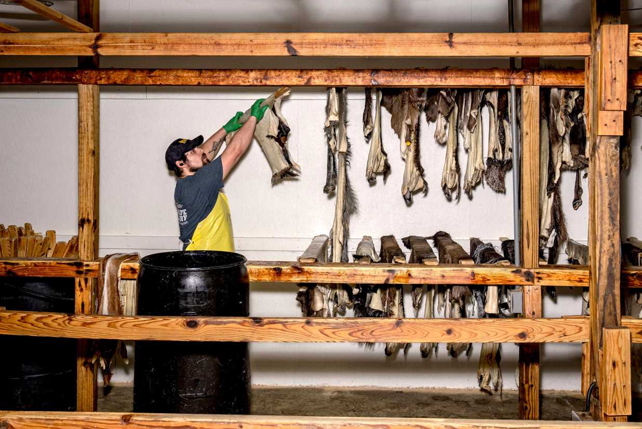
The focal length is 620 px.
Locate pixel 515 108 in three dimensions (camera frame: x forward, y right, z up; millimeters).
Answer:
(4371, 1369, 747)

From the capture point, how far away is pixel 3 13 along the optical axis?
16.5 feet

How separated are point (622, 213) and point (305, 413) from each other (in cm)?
314

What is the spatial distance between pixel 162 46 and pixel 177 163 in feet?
4.84

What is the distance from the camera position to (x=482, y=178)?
17.3 ft

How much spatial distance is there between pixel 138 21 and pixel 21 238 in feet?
6.74

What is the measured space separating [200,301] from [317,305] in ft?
5.26

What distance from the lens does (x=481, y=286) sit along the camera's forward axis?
454 centimetres

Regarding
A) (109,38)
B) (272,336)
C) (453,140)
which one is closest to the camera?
(272,336)

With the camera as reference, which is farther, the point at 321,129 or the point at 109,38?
the point at 321,129

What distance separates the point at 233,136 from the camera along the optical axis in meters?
4.87

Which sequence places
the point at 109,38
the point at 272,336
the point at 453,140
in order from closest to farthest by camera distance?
the point at 272,336 < the point at 109,38 < the point at 453,140

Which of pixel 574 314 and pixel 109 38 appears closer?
pixel 109 38

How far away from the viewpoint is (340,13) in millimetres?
5257

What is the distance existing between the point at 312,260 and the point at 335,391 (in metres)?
1.85

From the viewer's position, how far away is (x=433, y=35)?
3.26 meters

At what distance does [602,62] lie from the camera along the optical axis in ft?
9.25

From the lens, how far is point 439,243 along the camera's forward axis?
5017 mm

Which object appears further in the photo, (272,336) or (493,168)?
(493,168)

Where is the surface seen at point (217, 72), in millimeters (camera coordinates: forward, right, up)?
(4149, -686, 946)

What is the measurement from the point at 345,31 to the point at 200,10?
125 cm

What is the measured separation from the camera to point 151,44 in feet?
11.2

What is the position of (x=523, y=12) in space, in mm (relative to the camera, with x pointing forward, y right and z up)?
(4475, 1453, 1453)
